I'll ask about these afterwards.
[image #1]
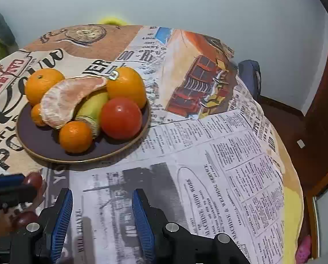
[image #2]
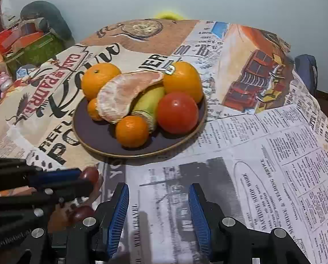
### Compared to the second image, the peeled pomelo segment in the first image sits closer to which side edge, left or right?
Left.

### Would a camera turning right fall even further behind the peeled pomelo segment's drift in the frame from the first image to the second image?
No.

